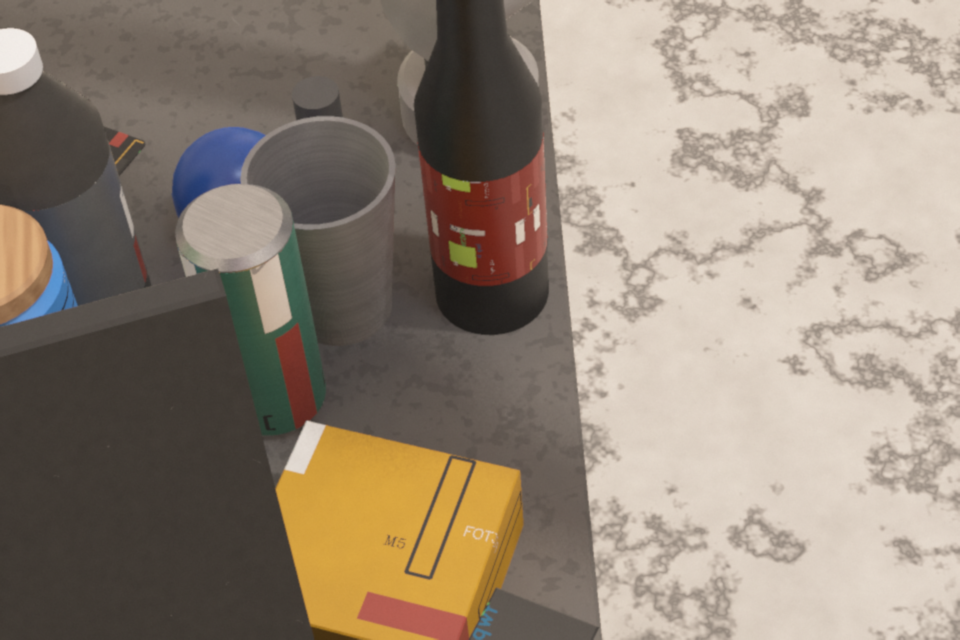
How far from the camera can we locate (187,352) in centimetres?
38.5

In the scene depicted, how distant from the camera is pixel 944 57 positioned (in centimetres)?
210.3

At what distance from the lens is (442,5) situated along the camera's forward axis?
2.587ft

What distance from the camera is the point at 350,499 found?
32.23 inches

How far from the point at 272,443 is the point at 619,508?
0.88 metres

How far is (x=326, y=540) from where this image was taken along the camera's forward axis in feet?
2.64

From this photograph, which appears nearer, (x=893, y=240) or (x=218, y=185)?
(x=218, y=185)

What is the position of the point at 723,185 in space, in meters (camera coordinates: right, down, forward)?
(0.268, -0.148, 1.996)

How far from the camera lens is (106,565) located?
0.43m

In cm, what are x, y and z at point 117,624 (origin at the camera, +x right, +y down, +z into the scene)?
(-9.1, 7.6, 45.4)

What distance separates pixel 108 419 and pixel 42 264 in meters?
0.44

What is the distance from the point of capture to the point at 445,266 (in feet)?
2.97

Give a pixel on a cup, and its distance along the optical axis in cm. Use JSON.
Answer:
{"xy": [328, 190], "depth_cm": 92.5}

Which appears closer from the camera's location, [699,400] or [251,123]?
[251,123]

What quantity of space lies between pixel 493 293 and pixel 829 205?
1130 millimetres

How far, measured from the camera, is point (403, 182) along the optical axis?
1.01 meters

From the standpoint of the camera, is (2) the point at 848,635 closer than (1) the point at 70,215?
No

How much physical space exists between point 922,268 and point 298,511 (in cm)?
122.8
